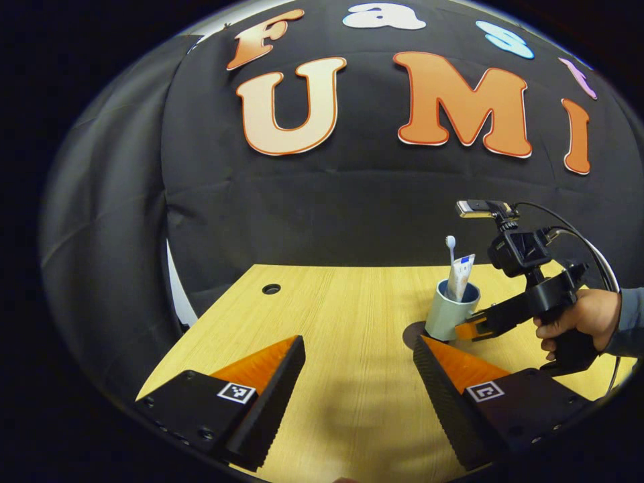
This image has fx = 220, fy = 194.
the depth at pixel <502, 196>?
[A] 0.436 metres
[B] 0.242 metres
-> A
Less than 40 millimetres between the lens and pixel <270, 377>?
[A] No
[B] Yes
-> A
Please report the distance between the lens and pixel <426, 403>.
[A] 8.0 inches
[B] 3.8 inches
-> A
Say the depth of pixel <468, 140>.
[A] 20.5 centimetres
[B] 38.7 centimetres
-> B
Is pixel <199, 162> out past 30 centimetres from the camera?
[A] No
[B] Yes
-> B
